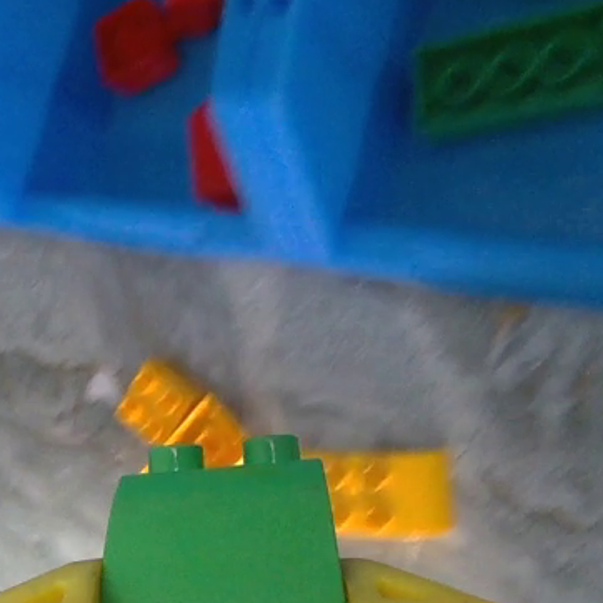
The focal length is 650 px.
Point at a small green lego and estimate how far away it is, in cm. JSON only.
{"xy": [550, 65], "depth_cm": 21.8}
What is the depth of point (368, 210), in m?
0.241
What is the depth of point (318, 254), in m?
0.219
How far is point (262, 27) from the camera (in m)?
0.172
